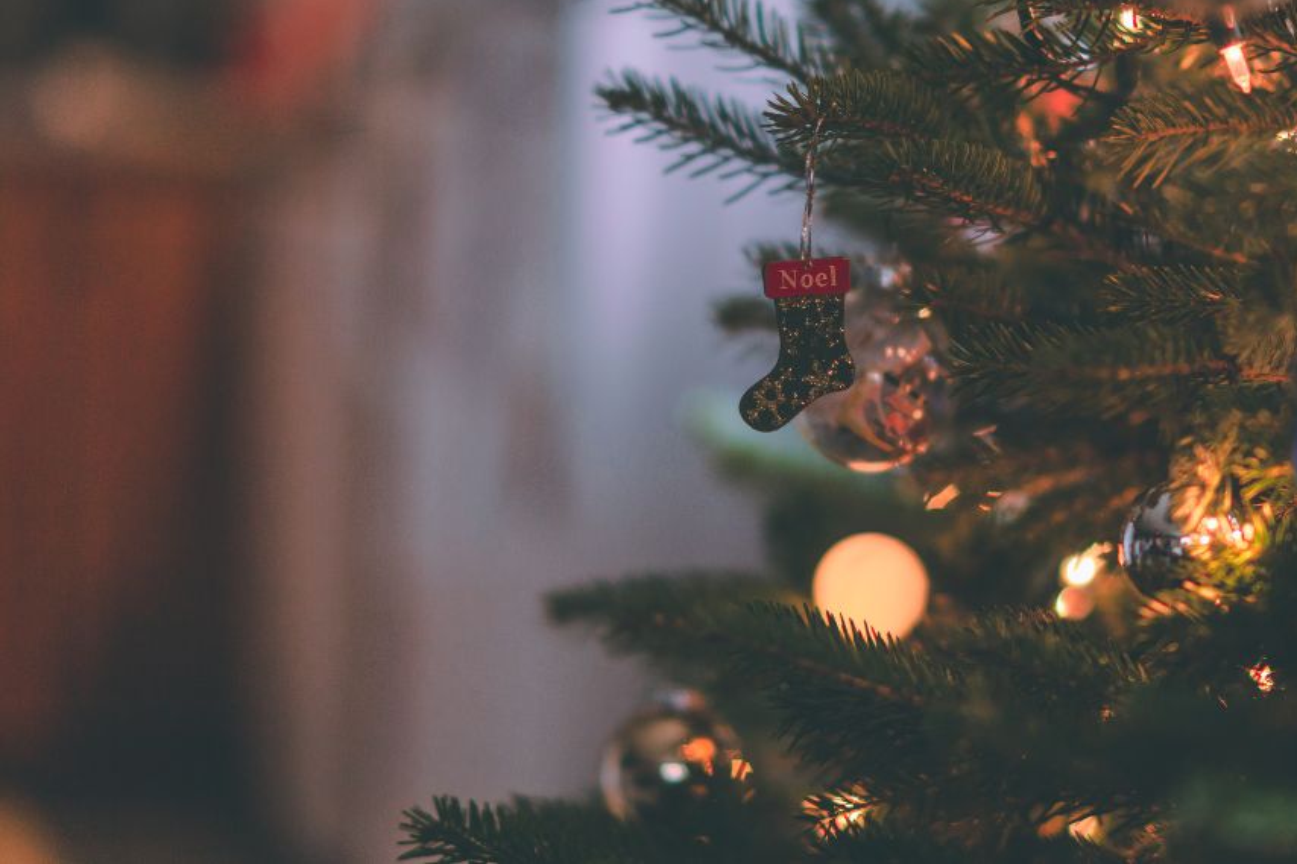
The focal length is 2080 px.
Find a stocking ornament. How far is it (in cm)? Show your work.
Pixel: (802, 328)
Edge pixels: (788, 421), (822, 123)
Size in pixels = √((822 − 788)² + (421 − 123)²) = 300 px
Physical size ≈ 9.2 cm
Distance from the camera = focal length × physical size ÷ size in pixels = 2080 × 9.2 ÷ 300 = 63.8 cm
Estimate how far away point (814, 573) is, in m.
0.920
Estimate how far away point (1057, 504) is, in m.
0.710
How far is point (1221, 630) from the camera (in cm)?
59.2
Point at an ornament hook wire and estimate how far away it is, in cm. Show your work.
Pixel: (811, 190)
Edge pixels: (804, 261), (819, 116)
Size in pixels = √((819 − 804)² + (261 − 116)²) = 146 px
Physical size ≈ 4.5 cm
Distance from the camera = focal length × physical size ÷ size in pixels = 2080 × 4.5 ÷ 146 = 64.1 cm
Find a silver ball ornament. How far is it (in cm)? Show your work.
Pixel: (673, 764)
Edge pixels: (599, 781), (740, 750)
Size in pixels = √((740 − 599)² + (781 − 750)²) = 144 px
Physical size ≈ 5.3 cm
Distance from the camera = focal length × physical size ÷ size in pixels = 2080 × 5.3 ÷ 144 = 76.6 cm
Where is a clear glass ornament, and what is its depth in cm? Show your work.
Pixel: (883, 387)
Edge pixels: (864, 471), (896, 281)
Size in pixels = √((896 − 864)² + (471 − 281)²) = 193 px
Physical size ≈ 6.5 cm
Distance from the camera = focal length × physical size ÷ size in pixels = 2080 × 6.5 ÷ 193 = 70.1 cm
